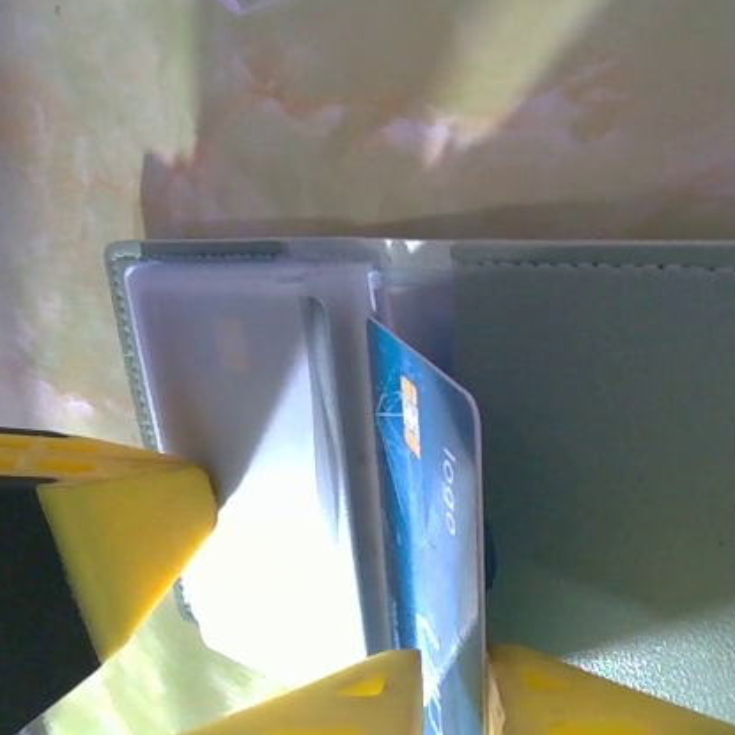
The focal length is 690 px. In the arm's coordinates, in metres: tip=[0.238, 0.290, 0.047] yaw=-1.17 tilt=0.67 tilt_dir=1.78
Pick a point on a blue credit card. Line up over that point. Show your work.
Blue credit card: at (425, 422)
Going straight down, the gripper lands at: (560, 583)
Offset right in the image ≈ -0.014 m
Offset up in the image ≈ 0.031 m
Image right, in the arm's axes = (cos(yaw), sin(yaw)) = (cos(-1.17), sin(-1.17)) = (0.390, -0.921)
Image up, in the arm's axes = (-sin(yaw), cos(yaw)) = (0.921, 0.390)
Move = offset right × image right + offset up × image up = -0.014 × (0.390, -0.921) + 0.031 × (0.921, 0.390) = (0.023, 0.025) m
Goal = tip + move = (0.238, 0.290) + (0.023, 0.025) = (0.261, 0.315) m
Length of the move = √(0.023² + 0.025²) = 0.034 m
Lined up before moving (within 0.02 m)? 0.034 ≥ 0.02, so no
